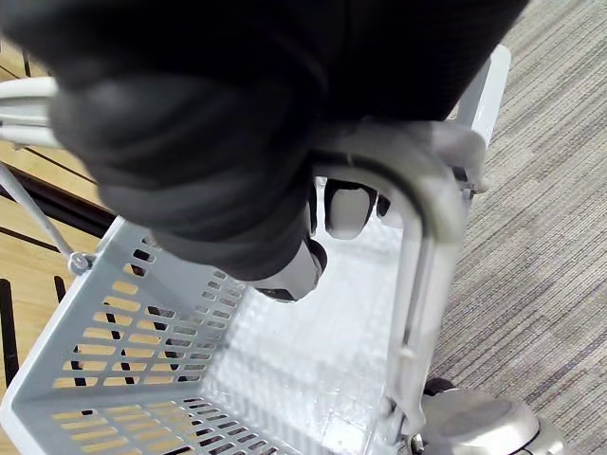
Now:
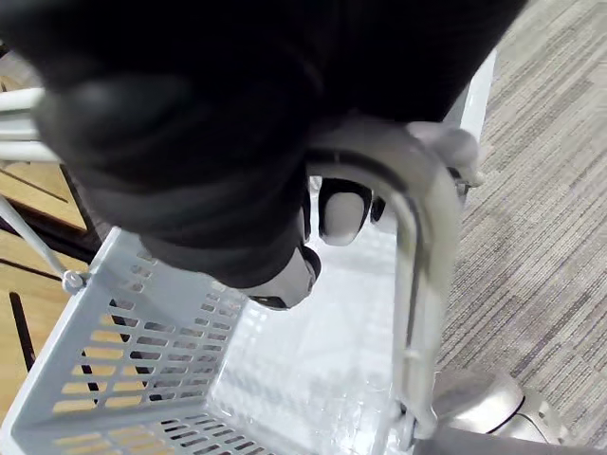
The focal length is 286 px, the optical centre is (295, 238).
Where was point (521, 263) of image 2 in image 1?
[553, 282]
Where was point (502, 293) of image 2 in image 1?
[529, 311]
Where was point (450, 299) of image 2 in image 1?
[473, 313]
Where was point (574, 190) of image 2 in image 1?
out of view
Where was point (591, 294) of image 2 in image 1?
out of view
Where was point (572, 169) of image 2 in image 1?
out of view
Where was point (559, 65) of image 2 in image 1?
out of view
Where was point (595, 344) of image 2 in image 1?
out of view
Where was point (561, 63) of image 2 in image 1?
out of view
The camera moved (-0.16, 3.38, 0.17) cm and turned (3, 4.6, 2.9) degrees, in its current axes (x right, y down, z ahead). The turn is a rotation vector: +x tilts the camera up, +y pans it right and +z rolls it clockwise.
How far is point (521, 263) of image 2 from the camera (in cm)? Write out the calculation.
Same point in image 1: (553, 282)
Lens distortion: small
Without the rotation = (553, 282) rotated by (-3, -4.6, -2.9) degrees = (518, 282)
Disparity in y = 282 − 263 = 19 px
Pixels from centre = 282 − 238 = 44 px
Depth = (focal length × move down − pixels from centre × move ahead) ÷ disparity = (286 × 3.38 − 44 × 0.17) ÷ 19 = (966.68 − 7.48) ÷ 19 = 959.2 ÷ 19 = 50.5 cm
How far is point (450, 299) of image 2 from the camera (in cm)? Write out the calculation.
Same point in image 1: (473, 313)
Lens distortion: small
Without the rotation = (473, 313) rotated by (-3, -4.6, -2.9) degrees = (449, 317)
Disparity in y = 317 − 299 = 18 px
Pixels from centre = 317 − 238 = 79 px
Depth = (focal length × move down − pixels from centre × move ahead) ÷ disparity = (286 × 3.38 − 79 × 0.17) ÷ 18 = (966.68 − 13.43) ÷ 18 = 953.25 ÷ 18 = 53.0 cm
